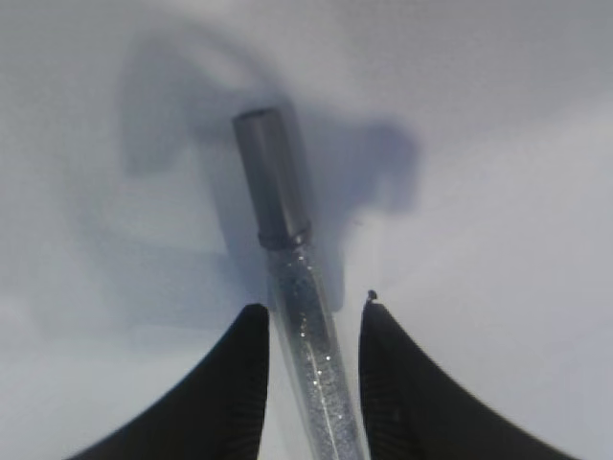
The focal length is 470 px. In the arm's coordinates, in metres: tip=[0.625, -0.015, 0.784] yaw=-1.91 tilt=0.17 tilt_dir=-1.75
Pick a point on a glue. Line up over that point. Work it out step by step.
Glue: at (298, 316)
Where the gripper would land: (310, 318)
Error right in the image ≈ -0.003 m
Error up in the image ≈ 0.001 m
Image right, in the arm's axes = (cos(yaw), sin(yaw)) = (cos(-1.91), sin(-1.91)) = (-0.333, -0.943)
Image up, in the arm's axes = (-sin(yaw), cos(yaw)) = (0.943, -0.333)
Move = error right · image right + error up · image up = -0.003 · (-0.333, -0.943) + 0.001 · (0.943, -0.333) = (0.002, 0.002) m
Target = tip + move = (0.625, -0.015) + (0.002, 0.002) = (0.627, -0.013) m
Length of the move = √(0.002² + 0.002²) = 0.003 m
Lined up before the move (within 0.02 m)? 0.003 < 0.02, so yes
